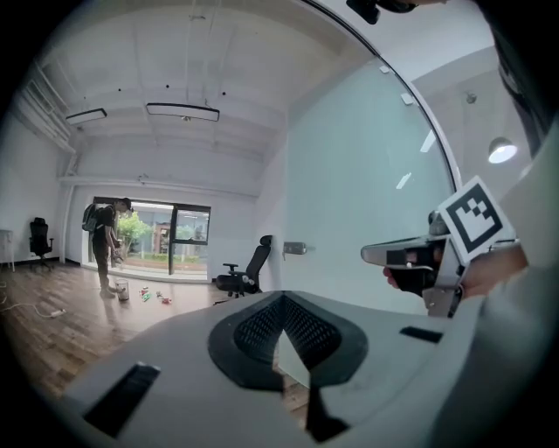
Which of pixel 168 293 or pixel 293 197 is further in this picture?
pixel 168 293

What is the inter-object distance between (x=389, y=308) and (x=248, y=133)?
142.52 inches

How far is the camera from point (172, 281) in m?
2.469

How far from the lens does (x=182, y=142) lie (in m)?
2.573

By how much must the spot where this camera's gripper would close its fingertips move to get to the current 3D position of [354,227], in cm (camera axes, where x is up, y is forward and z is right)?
(3.3, 50.6, 36.5)

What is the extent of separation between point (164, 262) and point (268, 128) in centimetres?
413.5

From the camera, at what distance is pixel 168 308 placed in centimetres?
143.7

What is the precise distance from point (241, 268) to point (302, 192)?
285.6cm

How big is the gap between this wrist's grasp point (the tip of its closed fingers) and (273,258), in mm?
2019

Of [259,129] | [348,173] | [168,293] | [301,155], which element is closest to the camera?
[348,173]

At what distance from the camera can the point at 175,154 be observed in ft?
8.285

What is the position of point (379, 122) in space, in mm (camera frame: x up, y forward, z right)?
(544, 503, 532)

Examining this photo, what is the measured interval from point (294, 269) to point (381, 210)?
65.9 centimetres

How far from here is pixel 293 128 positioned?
1.046 metres

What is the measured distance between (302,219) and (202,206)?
3.015 metres

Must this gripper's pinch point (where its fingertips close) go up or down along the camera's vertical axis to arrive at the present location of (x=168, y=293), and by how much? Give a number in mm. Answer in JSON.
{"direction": "down", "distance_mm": 1274}

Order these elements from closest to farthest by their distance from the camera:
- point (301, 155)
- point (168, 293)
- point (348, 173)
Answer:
point (348, 173)
point (301, 155)
point (168, 293)

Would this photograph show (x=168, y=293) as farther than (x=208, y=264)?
No

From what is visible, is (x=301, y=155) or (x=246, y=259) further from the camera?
(x=246, y=259)

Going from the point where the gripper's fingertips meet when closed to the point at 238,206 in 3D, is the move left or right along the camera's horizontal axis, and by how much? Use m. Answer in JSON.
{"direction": "left", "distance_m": 1.091}

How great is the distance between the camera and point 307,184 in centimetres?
87.8

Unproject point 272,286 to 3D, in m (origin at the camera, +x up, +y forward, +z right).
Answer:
(-1.012, 2.009, -0.120)

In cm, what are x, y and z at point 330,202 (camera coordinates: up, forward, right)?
(12.5, 73.2, 29.2)

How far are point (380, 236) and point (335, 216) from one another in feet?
0.843

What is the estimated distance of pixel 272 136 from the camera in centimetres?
285.4

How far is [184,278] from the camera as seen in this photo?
2.640 meters

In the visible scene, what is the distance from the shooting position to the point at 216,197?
309.1 centimetres
